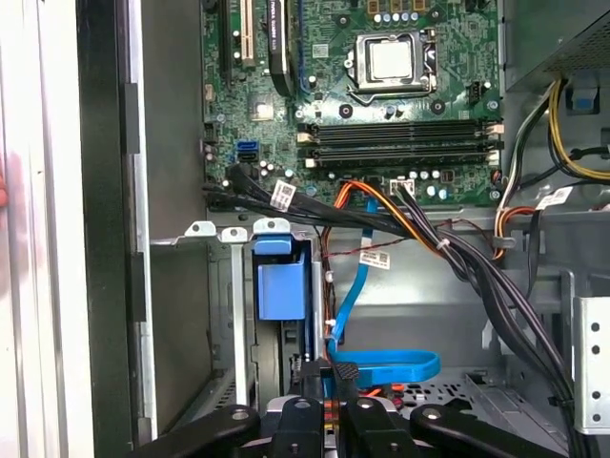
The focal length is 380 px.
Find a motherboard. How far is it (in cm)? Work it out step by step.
Position in the image: (327, 93)
Opposite edges: (204, 103), (500, 103)
Size in pixels = 500 - 204 = 296 px
Actual size ~ 24.6 cm
Depth = focal length * actual size / size in pixels = 380 * 24.6 / 296 = 31.6 cm
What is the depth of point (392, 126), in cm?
30.6
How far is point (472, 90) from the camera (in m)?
0.300
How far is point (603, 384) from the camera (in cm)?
16.4
